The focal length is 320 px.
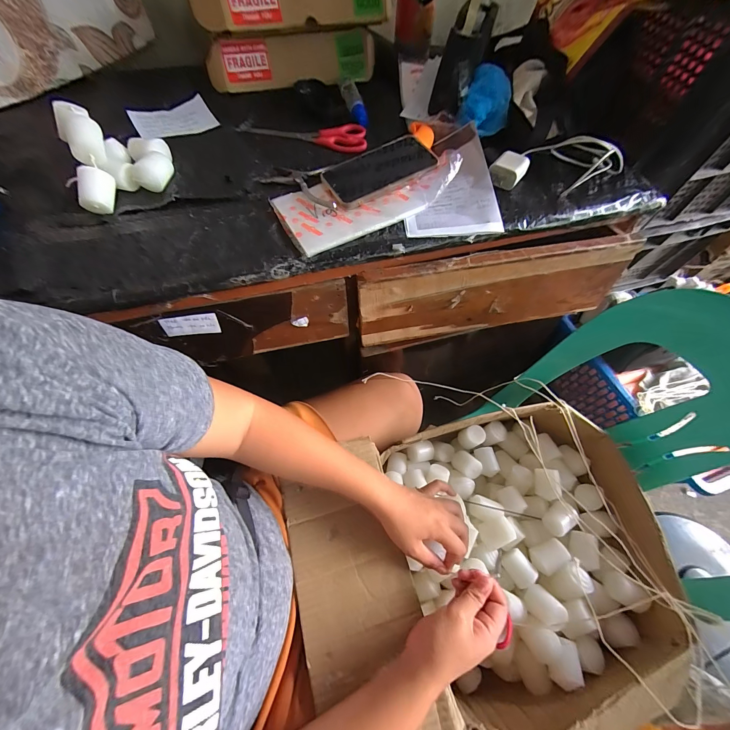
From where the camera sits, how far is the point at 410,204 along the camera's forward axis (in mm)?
429

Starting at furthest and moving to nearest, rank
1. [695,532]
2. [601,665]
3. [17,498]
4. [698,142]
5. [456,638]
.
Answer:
1. [695,532]
2. [698,142]
3. [601,665]
4. [456,638]
5. [17,498]

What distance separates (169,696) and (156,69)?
0.895m

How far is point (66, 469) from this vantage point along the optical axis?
168 millimetres

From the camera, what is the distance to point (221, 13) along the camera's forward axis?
474mm

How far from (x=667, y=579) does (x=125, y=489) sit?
2.048 ft

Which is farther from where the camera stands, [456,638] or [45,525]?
[456,638]

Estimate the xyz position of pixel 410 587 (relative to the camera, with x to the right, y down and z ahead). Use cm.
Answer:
(5.5, 27.2, 38.6)

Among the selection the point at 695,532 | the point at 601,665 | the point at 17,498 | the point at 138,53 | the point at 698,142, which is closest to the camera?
the point at 17,498

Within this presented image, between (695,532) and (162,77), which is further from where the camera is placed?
(695,532)

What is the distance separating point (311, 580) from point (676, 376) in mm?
793

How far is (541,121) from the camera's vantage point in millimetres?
470

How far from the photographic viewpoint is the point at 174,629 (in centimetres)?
20.6

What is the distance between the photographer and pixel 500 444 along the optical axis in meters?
0.593

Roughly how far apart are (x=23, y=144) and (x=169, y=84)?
27.4cm

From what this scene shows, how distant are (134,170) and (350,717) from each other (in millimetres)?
678

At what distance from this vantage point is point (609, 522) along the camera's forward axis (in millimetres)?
479

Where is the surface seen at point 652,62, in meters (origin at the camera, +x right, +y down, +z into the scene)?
(0.443, -0.465, 0.485)

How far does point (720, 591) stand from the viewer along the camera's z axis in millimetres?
390

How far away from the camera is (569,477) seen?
1.720ft

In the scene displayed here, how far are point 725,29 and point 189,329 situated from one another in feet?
2.639

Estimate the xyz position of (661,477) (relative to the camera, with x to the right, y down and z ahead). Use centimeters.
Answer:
(45.6, 17.4, 48.5)

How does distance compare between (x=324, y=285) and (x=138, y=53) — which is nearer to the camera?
(x=324, y=285)
